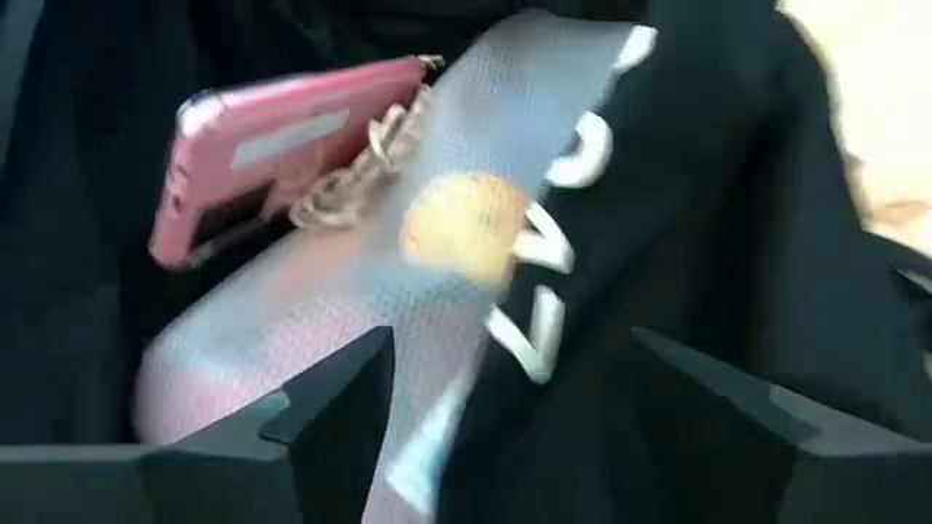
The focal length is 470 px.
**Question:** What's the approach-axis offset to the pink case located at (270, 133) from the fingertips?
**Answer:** 8.4 cm.

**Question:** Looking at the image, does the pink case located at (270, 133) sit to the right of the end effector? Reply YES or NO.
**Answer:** NO.

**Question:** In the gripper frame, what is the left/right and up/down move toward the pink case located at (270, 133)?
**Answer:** Left 8.5 cm, up 4.2 cm.

